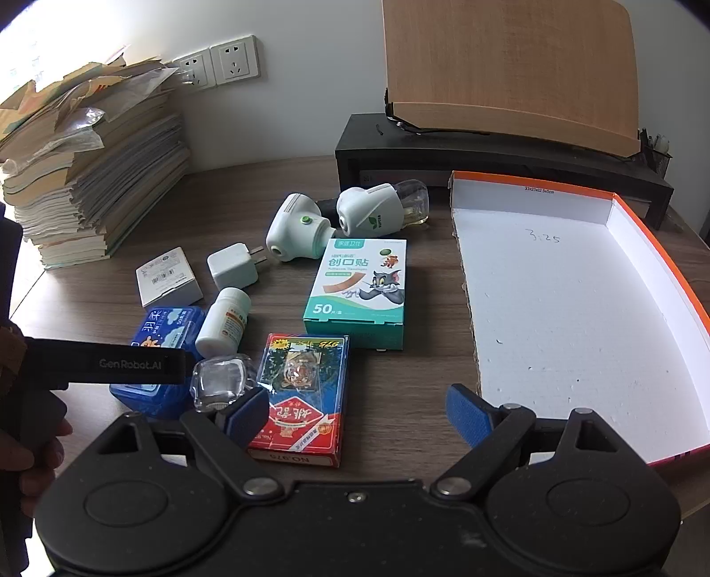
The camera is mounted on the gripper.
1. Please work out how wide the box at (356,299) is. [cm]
approximately 6.9 centimetres
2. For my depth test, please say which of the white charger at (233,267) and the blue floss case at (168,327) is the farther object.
the white charger
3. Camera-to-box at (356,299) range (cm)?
approximately 23.8 centimetres
